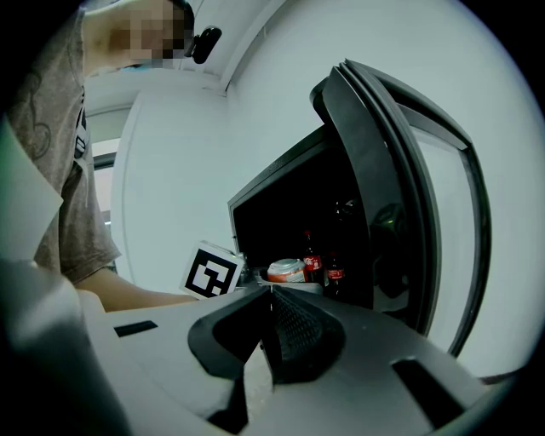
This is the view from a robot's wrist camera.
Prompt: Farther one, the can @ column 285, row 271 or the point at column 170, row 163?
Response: point at column 170, row 163

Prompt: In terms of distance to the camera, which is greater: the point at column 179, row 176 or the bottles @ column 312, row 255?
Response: point at column 179, row 176

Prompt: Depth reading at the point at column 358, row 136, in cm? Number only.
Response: 6.7

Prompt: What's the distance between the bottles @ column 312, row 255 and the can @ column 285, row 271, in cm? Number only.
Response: 22.8

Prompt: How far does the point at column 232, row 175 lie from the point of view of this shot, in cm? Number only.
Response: 101.0

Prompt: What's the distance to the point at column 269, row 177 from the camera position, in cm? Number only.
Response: 21.5

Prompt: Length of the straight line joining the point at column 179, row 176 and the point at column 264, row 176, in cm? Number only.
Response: 90.6

